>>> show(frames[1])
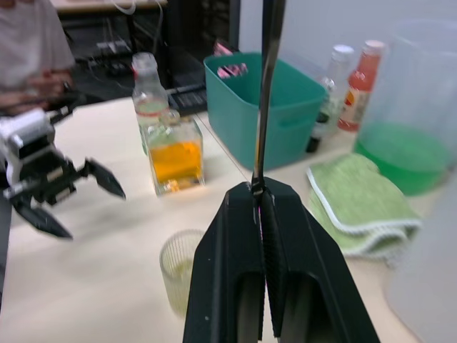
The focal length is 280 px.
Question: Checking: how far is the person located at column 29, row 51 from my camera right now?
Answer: 954 mm

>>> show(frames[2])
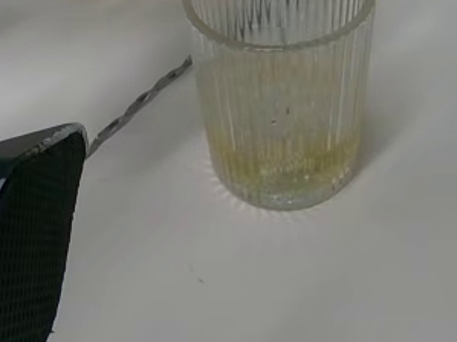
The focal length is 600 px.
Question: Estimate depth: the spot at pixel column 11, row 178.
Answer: 72 mm

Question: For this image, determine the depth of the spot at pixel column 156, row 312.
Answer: 242 mm

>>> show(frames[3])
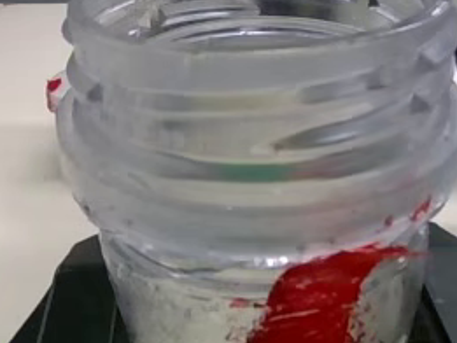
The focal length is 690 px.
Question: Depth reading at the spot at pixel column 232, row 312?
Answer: 61 mm

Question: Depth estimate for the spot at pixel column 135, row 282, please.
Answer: 64 mm

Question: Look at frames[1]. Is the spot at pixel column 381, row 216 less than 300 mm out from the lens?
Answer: No

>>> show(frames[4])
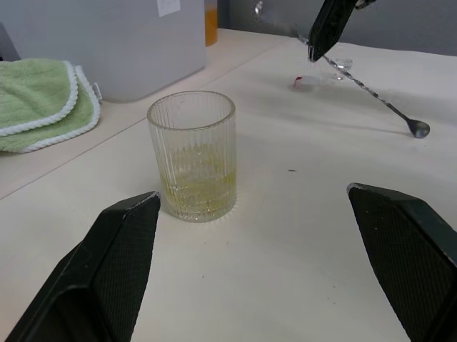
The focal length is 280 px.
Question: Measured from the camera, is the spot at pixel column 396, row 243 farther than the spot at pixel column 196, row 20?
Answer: No

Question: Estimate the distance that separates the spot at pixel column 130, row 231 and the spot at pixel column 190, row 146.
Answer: 146 mm

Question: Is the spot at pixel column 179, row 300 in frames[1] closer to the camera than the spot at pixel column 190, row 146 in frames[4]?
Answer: No

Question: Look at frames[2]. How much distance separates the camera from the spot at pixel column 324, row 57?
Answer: 196 mm

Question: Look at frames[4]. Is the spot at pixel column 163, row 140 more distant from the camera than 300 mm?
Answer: No

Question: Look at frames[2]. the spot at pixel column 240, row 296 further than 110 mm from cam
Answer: Yes

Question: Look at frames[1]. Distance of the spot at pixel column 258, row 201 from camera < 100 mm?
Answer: Yes

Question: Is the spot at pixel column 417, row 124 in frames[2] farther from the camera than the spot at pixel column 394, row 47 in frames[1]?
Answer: No

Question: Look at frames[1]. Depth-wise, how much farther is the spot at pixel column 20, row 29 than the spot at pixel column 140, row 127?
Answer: 383 mm

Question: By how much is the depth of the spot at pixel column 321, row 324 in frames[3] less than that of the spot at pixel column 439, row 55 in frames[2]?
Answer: 251 mm

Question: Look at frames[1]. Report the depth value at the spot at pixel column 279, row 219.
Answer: 71 mm

